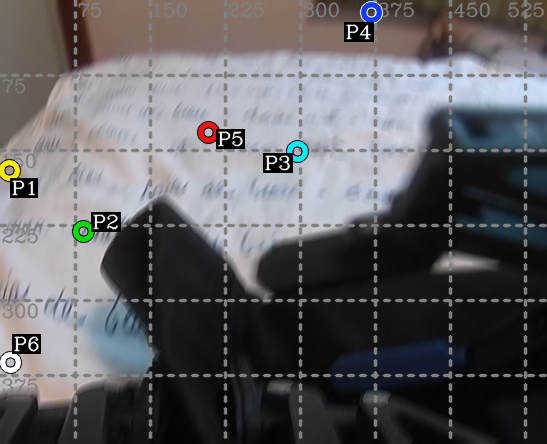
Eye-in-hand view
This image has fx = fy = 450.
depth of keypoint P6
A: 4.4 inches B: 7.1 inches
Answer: B
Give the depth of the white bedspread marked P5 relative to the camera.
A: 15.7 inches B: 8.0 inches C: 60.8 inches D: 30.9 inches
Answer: A
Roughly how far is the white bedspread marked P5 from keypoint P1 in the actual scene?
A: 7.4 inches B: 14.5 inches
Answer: A
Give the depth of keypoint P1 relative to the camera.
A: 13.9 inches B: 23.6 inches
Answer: A
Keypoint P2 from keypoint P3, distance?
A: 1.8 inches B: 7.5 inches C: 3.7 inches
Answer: B
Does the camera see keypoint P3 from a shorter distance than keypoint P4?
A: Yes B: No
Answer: A
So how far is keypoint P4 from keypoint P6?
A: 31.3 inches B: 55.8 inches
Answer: B
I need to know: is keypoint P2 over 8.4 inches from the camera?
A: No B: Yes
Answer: B
